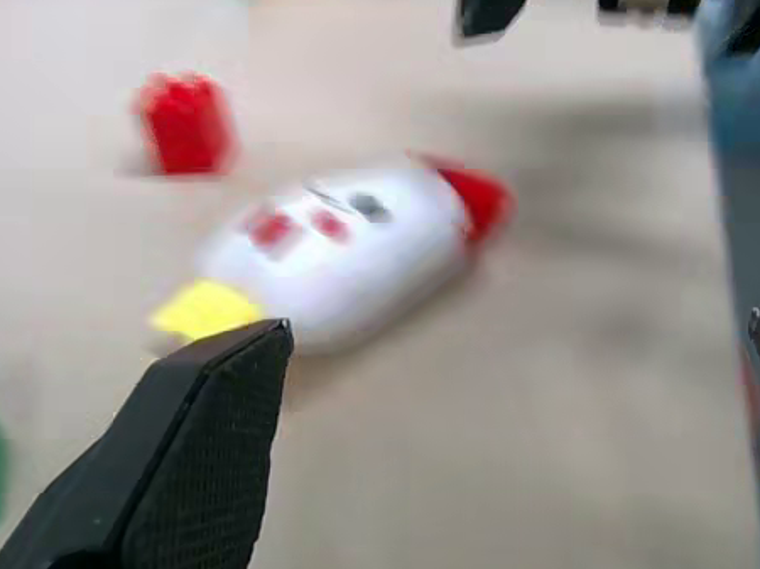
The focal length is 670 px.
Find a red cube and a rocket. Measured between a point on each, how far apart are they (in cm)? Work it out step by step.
Red cube: at (186, 122), depth ≈ 30.7 cm
Rocket: at (336, 243), depth ≈ 21.2 cm
Gap in the image plane ≈ 11.0 cm
Depth gap = 30.7 - 21.2 = 9.5 cm
Total distance = √(gap in the image plane² + depth gap²) = √(11.0² + 9.5²) = 14.5 cm
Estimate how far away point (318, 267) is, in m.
0.209
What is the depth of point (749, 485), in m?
0.183
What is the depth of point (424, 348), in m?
0.226
